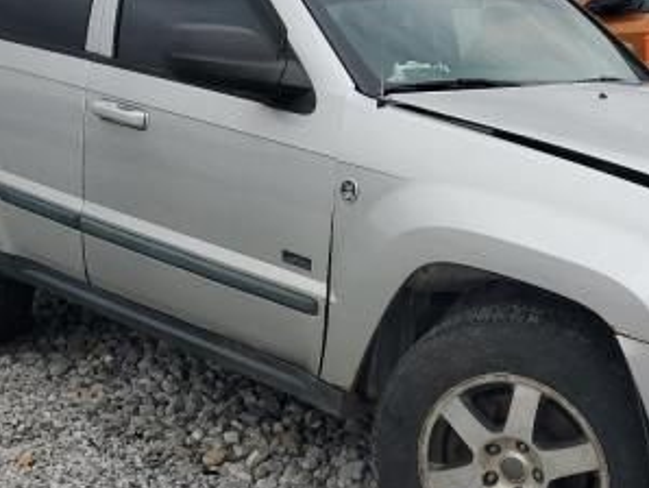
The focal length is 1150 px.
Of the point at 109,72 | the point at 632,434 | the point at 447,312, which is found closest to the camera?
the point at 632,434

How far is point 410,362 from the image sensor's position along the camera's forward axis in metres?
2.85

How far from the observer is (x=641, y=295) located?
2397 millimetres

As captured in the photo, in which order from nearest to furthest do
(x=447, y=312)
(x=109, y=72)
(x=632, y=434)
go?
(x=632, y=434)
(x=447, y=312)
(x=109, y=72)

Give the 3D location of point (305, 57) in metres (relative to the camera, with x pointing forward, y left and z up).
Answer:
(3.18, 0.05, 0.51)

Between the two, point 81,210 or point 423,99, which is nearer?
point 423,99

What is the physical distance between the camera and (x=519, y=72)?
3.50 metres

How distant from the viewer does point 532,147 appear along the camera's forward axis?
2.74 metres

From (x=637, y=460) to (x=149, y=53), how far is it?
6.59 ft

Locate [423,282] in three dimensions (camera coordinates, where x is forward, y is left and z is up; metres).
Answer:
(2.91, -0.25, -0.10)

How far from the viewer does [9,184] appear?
4135 mm

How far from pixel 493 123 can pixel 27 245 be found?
1.97m

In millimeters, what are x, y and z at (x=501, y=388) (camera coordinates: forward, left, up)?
(2730, -427, -349)

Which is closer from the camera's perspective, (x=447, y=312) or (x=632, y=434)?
(x=632, y=434)

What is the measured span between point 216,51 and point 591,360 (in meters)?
1.30

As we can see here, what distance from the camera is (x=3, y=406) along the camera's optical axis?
4188 millimetres

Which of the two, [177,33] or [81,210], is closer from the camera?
[177,33]

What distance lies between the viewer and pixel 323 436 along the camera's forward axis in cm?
382

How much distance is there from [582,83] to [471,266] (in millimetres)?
1079

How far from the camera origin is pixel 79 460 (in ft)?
12.3

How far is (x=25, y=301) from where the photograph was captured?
4.56 metres

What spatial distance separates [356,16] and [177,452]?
4.99 feet

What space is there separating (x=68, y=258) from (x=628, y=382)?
212 cm
